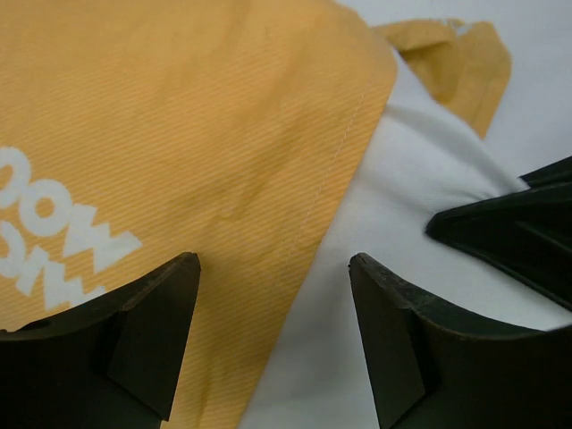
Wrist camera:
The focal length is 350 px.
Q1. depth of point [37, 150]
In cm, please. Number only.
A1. 16.7

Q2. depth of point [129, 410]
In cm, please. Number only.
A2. 8.4

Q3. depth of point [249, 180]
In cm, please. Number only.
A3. 16.1

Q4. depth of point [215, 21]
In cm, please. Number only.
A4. 18.4

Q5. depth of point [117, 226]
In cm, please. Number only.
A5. 15.9

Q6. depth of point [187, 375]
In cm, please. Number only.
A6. 15.5

